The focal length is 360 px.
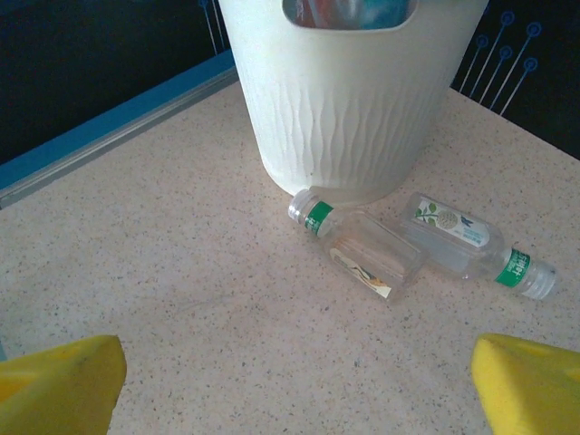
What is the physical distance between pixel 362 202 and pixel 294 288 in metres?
0.14

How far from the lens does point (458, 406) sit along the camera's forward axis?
0.33 m

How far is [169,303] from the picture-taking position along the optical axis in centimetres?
40.0

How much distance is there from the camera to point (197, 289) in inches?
16.05

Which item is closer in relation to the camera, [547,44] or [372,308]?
[372,308]

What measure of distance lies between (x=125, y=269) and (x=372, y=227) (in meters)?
0.29

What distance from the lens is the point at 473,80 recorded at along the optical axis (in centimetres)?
54.1

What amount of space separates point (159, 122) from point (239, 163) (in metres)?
0.17

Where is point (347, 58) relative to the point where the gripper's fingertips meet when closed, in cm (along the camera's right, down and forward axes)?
(4.1, -15.7, 17.2)

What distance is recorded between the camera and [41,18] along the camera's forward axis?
1.517 feet

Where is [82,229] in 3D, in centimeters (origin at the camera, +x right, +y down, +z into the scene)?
(-27.2, 1.1, 45.9)

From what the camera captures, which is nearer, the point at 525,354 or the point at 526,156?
the point at 525,354

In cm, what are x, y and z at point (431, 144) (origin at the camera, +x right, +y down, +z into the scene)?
(20.3, -11.1, 51.1)

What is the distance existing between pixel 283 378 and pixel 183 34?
0.56m

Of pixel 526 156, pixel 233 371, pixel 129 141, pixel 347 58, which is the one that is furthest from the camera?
pixel 129 141

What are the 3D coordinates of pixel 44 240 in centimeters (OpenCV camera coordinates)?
(-31.8, 2.5, 45.3)

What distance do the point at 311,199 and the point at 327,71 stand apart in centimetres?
16.3

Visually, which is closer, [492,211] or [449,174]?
[492,211]

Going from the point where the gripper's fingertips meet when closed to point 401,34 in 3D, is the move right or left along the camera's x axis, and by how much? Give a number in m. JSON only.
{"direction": "right", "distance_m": 0.077}

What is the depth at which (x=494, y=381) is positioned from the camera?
8.4 centimetres

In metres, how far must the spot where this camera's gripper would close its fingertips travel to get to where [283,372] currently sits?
0.29

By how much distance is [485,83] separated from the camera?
20.83 inches

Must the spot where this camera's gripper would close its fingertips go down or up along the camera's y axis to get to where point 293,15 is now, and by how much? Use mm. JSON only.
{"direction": "up", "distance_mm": 179}

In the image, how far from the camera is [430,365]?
35.4 cm

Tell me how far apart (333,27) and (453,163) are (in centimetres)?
31.8

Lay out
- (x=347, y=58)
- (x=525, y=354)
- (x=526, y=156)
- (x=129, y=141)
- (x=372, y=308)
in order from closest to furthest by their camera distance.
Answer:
(x=525, y=354) → (x=347, y=58) → (x=372, y=308) → (x=526, y=156) → (x=129, y=141)

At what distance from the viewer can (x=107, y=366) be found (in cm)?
8.6
